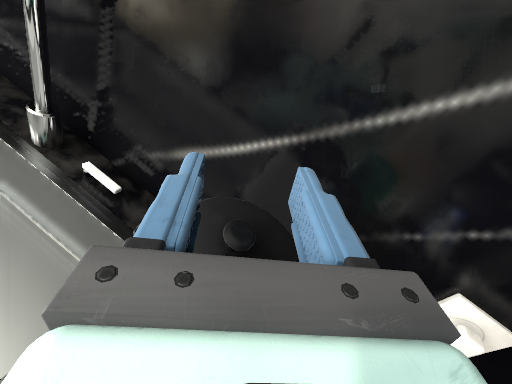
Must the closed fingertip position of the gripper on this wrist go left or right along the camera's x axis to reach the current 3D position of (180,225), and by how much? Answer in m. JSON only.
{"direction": "left", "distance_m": 0.024}

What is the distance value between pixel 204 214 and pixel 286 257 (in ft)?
0.249

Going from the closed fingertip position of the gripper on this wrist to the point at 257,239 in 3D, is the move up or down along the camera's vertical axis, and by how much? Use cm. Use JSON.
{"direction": "down", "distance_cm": 4.6}

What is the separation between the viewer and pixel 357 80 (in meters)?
0.235

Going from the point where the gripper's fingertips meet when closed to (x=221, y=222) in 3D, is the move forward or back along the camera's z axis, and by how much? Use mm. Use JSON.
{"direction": "forward", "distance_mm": 38}

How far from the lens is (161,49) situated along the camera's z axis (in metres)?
0.311

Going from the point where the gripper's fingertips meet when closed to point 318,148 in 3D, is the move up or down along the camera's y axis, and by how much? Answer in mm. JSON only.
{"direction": "up", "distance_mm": 43}

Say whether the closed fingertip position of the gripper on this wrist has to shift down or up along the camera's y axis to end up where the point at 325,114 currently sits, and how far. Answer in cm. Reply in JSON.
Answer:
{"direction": "up", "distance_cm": 7.7}

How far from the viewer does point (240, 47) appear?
268 millimetres

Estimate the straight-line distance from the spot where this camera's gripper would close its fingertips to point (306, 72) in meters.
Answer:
0.163

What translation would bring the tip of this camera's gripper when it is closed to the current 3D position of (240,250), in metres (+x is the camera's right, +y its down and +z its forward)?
(-0.006, 0.048, 0.011)

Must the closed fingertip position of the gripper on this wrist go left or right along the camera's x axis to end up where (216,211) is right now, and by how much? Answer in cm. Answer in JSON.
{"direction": "left", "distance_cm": 2.8}

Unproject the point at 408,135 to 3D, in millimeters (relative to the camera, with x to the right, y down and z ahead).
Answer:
(151, -56, 238)

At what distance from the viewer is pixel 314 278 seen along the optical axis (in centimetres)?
6.6

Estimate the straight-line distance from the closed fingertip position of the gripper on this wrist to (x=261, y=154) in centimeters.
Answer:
17.0

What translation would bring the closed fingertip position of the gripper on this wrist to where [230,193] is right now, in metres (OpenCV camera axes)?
(-0.035, 0.010, 0.218)

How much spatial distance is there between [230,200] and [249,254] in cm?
5.7

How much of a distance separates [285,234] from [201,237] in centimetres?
8.0

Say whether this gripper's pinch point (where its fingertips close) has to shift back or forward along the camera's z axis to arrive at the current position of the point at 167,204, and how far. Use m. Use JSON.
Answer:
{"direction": "back", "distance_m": 0.057}

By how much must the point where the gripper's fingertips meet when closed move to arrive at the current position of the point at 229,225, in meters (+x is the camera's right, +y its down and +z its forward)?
(-0.014, 0.031, 0.014)
